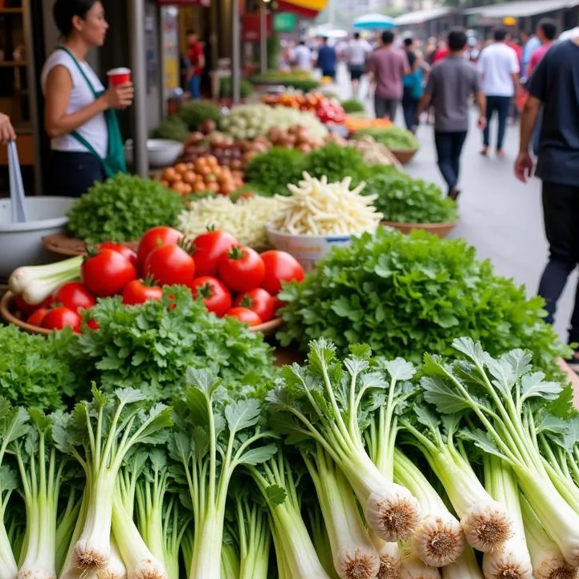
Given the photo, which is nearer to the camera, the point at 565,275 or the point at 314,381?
the point at 314,381

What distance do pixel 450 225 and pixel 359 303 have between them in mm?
1932

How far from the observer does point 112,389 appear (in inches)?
80.6

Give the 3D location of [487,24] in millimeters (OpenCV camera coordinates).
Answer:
(10280, -13731, 44761)

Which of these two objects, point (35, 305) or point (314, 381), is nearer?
point (314, 381)

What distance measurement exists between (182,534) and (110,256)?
1.49m

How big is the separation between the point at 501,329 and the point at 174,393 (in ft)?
3.19

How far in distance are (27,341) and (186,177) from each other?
12.4 feet

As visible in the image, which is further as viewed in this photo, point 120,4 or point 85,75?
point 120,4

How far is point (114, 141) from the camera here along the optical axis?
186 inches

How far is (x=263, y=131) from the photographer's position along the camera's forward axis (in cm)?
814

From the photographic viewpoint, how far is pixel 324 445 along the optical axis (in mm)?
1534

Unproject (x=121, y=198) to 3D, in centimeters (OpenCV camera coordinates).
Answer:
(-76, -41, 383)

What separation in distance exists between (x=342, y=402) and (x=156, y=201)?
8.13 ft

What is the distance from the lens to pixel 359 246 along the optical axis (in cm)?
269

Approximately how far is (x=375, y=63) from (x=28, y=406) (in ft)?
47.9

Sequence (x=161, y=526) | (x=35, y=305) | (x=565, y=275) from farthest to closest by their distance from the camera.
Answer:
(x=565, y=275), (x=35, y=305), (x=161, y=526)

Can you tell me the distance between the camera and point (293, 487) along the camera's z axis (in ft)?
5.15

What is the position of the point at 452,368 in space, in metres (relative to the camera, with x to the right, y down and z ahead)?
(0.33, 0.16, 1.74)

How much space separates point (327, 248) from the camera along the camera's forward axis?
336 cm

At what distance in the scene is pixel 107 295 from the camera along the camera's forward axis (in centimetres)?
284

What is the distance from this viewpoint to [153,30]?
1028cm

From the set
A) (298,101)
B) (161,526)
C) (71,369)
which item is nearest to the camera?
(161,526)
